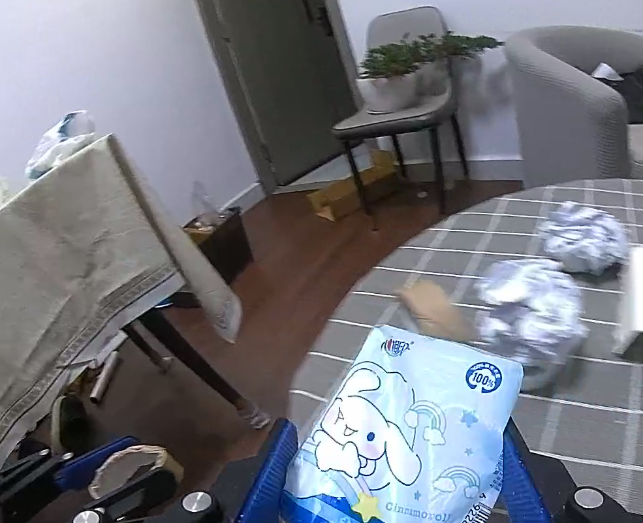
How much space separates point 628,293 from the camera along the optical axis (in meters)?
0.183

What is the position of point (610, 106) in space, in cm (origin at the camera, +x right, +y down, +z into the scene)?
(55.7, -34.2, 61.5)

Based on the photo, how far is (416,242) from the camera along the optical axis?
0.341 meters

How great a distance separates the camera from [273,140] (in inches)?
97.28

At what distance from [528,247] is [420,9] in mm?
1517

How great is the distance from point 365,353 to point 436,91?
5.006 ft

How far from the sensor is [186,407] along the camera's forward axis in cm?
106.9

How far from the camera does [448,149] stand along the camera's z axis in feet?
5.501

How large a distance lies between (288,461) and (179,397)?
1151mm

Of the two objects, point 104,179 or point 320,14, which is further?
point 320,14

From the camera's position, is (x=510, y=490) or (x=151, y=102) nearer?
(x=510, y=490)

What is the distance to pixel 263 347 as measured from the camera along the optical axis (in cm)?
117.9

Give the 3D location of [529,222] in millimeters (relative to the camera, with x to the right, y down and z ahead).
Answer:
(175, -38, 310)

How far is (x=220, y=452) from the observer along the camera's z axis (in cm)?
88.4

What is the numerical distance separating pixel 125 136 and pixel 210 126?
0.551 meters

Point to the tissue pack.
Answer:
[407,452]

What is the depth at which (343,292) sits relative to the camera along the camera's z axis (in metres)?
1.279

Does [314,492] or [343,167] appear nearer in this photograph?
[314,492]
